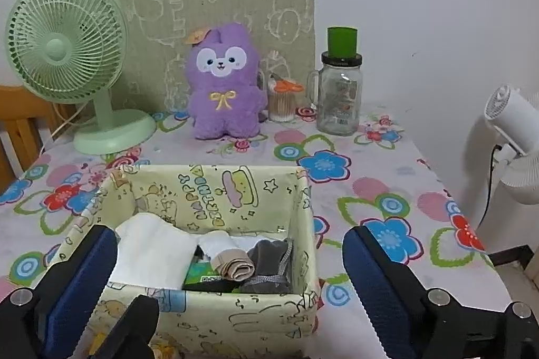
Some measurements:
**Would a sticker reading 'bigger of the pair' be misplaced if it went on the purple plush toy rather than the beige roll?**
no

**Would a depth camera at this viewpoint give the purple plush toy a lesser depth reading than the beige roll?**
no

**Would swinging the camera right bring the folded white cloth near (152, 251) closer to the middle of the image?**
no

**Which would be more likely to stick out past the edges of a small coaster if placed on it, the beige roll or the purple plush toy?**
the purple plush toy

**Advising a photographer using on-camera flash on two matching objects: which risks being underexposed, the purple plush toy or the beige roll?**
the purple plush toy

